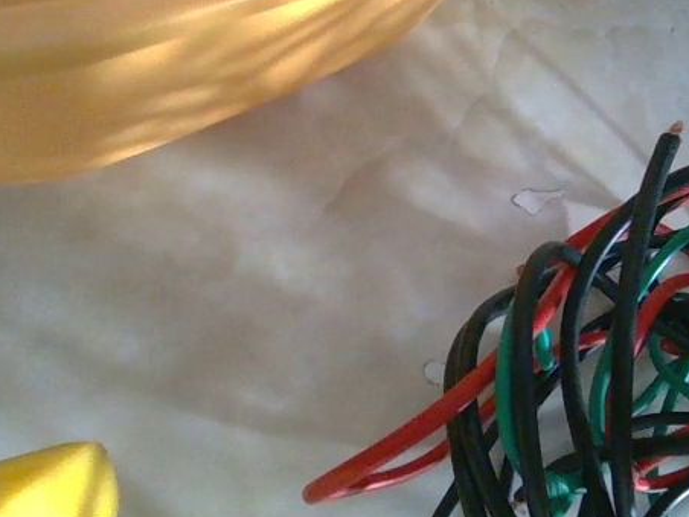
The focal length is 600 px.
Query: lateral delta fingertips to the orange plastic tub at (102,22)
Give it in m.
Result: Roughly 0.031 m left for the orange plastic tub at (102,22).
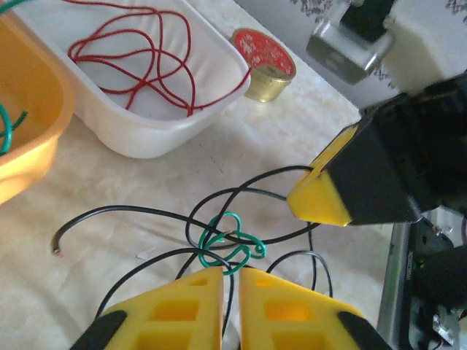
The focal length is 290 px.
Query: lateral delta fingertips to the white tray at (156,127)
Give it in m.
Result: Roughly 0.052 m left for the white tray at (156,127).
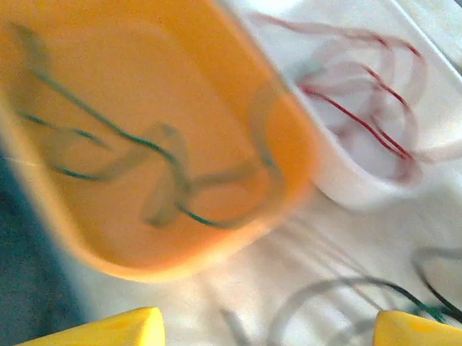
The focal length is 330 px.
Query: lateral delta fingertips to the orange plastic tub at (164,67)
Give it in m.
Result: Roughly 0.090 m left for the orange plastic tub at (164,67).
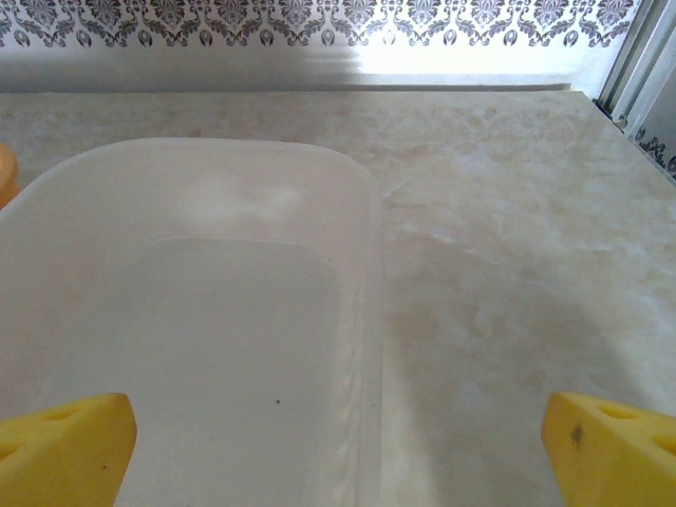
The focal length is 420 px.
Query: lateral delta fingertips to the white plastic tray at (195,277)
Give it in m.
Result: Roughly 0.079 m left for the white plastic tray at (195,277).
